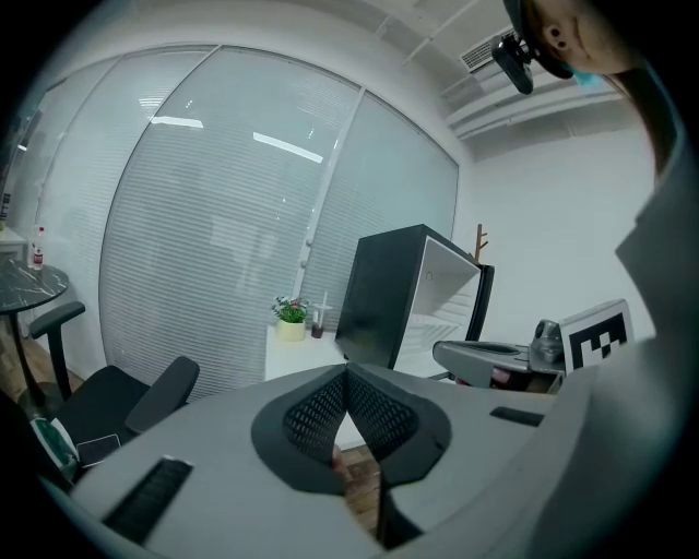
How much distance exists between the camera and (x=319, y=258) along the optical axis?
795 mm

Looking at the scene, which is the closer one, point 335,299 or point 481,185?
point 335,299

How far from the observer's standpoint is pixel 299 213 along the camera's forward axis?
2.386ft

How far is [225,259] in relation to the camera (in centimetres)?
61.5

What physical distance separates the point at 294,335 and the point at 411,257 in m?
0.523

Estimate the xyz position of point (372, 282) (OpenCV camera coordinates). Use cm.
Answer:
(7.4, 0.8, 52.8)

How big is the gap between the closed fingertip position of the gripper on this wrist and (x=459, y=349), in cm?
10.5

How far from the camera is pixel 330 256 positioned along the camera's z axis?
2.682 feet

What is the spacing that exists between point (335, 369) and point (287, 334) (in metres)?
0.588

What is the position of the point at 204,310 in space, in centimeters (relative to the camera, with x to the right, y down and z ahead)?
(-65.0, 13.8, 59.1)

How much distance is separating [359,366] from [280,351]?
52.7 centimetres

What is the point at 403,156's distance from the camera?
936 mm

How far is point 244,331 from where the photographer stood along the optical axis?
2.220ft

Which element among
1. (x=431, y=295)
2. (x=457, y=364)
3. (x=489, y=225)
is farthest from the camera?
(x=489, y=225)

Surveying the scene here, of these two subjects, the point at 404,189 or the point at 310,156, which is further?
the point at 404,189

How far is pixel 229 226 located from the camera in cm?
60.6

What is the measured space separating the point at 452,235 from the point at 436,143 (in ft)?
2.666

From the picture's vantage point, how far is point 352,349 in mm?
547

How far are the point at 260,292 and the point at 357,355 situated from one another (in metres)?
0.508

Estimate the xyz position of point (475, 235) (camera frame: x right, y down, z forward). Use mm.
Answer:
(1085, -387, 1200)

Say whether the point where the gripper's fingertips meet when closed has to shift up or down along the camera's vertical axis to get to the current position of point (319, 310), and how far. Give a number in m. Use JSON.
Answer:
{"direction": "down", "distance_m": 0.083}

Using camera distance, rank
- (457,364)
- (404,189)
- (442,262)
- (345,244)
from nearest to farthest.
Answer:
1. (457,364)
2. (442,262)
3. (345,244)
4. (404,189)

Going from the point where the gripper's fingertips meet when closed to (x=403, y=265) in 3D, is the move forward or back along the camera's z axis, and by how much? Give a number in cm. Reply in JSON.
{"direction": "forward", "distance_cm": 30.9}

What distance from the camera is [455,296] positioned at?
0.627 meters

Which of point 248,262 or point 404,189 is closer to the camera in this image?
point 248,262

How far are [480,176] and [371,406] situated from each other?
2.071 m

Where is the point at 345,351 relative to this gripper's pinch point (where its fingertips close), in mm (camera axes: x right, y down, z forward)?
(-24, 212, 474)
